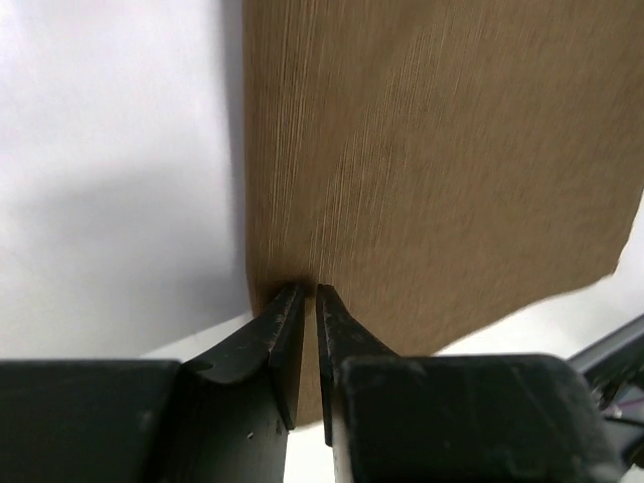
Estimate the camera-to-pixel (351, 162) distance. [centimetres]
Approximately 13.3 centimeters.
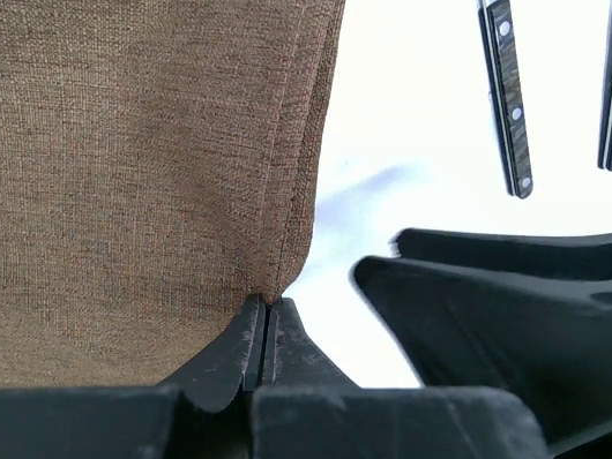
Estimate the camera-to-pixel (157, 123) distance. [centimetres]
Approximately 14.9 centimeters.
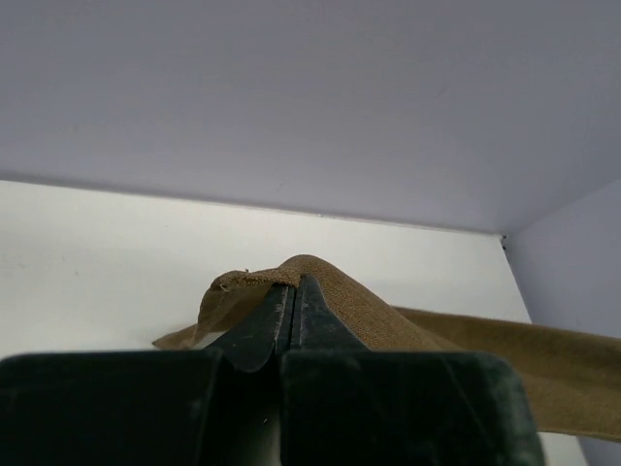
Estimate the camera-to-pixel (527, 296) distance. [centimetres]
Approximately 91.7 centimeters.
